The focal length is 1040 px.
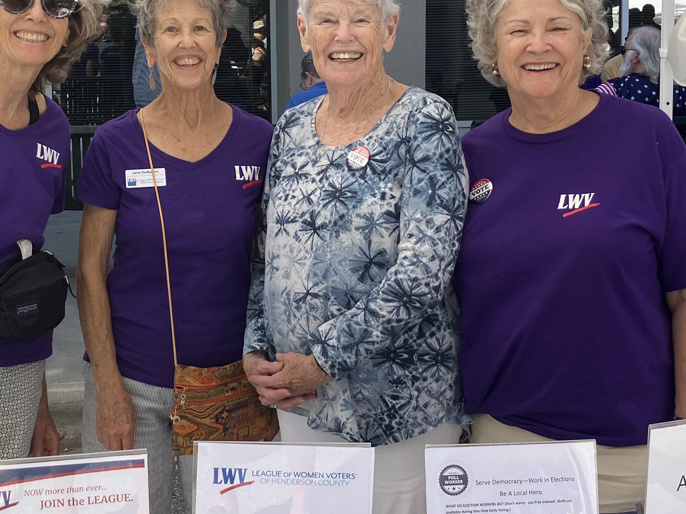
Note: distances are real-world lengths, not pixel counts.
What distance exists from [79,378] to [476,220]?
11.2ft

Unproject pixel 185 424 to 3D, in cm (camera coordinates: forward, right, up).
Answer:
(221, -34, -36)

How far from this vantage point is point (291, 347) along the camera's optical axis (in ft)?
6.80

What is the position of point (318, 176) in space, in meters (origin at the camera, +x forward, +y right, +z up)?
(2.03, -0.05, 0.16)

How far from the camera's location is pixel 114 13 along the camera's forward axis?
26.9 feet

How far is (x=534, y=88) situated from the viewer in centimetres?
197

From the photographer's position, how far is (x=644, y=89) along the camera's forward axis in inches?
249

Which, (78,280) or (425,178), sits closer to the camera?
(425,178)

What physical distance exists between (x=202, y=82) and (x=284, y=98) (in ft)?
20.1

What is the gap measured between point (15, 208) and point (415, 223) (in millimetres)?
826

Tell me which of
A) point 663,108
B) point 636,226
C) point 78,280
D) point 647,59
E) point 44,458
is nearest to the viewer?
point 44,458

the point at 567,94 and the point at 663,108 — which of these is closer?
the point at 567,94

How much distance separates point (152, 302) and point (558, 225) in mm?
861

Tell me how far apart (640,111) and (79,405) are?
11.5ft

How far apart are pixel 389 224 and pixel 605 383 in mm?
501

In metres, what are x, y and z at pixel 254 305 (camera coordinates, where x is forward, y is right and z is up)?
(2.20, -0.19, -0.10)

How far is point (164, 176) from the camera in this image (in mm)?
2168

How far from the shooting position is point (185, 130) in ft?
7.34

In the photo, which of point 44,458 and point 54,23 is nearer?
point 44,458

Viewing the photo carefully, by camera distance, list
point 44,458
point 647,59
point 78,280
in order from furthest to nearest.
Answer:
point 647,59
point 78,280
point 44,458

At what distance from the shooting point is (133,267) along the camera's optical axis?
2219 millimetres

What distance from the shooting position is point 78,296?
234 centimetres

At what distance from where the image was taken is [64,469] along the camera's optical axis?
4.21ft
